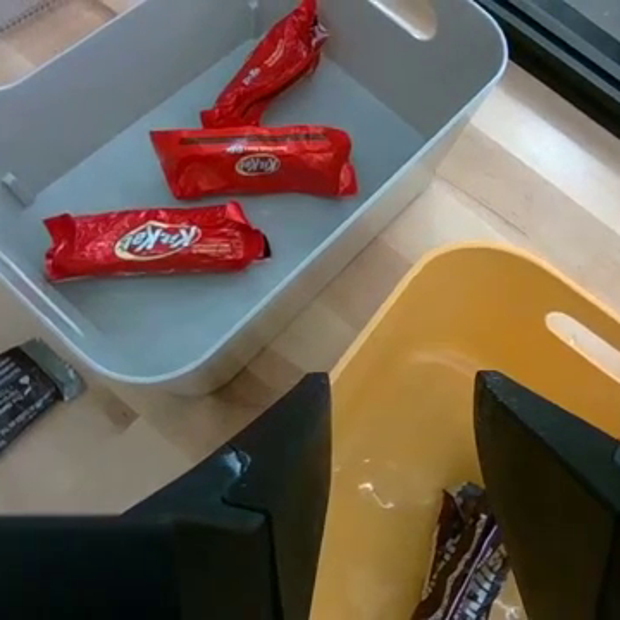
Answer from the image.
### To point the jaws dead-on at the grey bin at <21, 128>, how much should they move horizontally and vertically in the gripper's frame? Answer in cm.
left by 14.7; up by 4.5

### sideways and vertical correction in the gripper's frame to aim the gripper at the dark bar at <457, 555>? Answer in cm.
right by 2.4; down by 10.3

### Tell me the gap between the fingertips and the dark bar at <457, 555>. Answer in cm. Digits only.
12.4

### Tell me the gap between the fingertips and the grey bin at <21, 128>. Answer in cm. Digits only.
20.6

